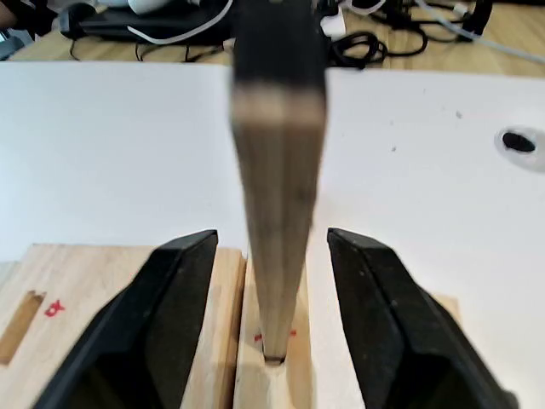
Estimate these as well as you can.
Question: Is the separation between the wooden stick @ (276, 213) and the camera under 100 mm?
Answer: yes

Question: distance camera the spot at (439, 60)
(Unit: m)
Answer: Its depth is about 0.343 m.

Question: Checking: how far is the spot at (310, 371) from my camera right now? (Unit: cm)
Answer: The spot at (310, 371) sits about 11.6 cm away.

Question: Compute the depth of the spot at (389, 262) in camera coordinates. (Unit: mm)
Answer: Its depth is about 68 mm.

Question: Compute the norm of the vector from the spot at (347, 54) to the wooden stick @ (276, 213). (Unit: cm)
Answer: approx 37.1 cm

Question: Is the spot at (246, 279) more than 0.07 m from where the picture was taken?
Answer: yes

